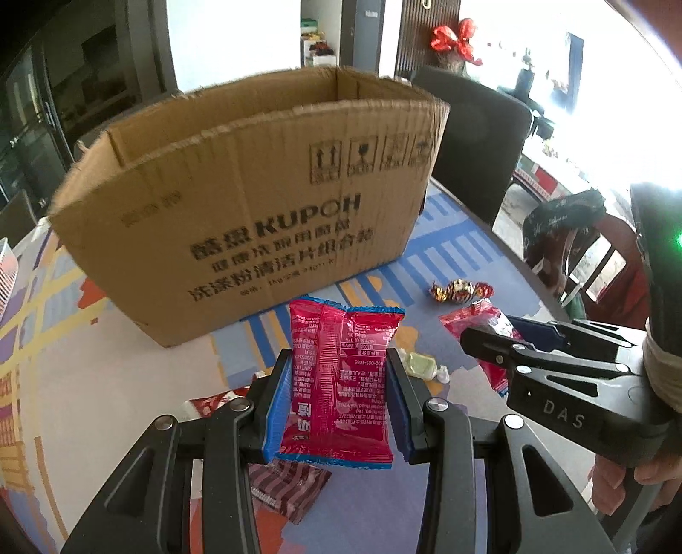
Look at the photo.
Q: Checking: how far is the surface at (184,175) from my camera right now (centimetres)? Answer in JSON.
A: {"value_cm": 9.1}
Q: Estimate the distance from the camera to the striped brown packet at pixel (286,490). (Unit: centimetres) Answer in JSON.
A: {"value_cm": 13.0}
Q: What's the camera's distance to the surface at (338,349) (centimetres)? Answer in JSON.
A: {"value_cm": 11.4}
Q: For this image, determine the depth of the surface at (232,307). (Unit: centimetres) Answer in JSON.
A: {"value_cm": 18.4}
